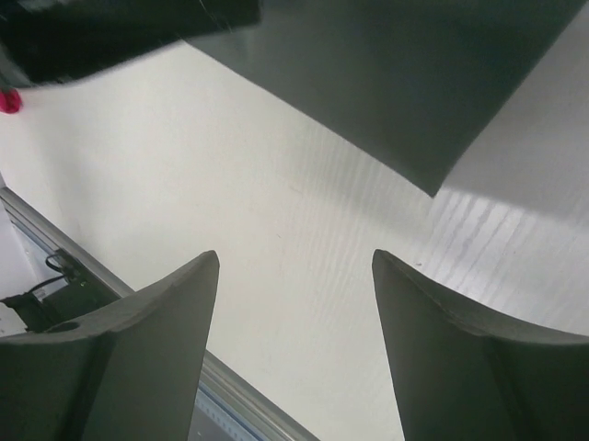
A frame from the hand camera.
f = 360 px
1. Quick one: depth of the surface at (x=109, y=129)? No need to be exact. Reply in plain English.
Looking through the camera, the surface at (x=109, y=129) is about 32cm away.
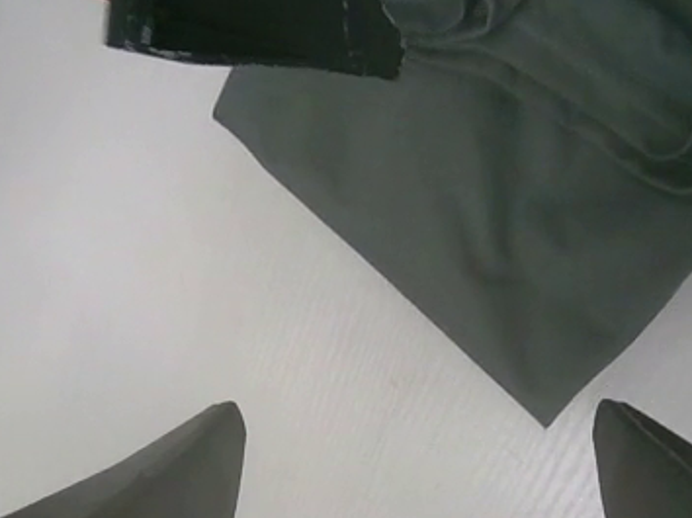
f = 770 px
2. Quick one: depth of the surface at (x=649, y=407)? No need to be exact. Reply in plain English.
Looking through the camera, the surface at (x=649, y=407) is about 27cm away.
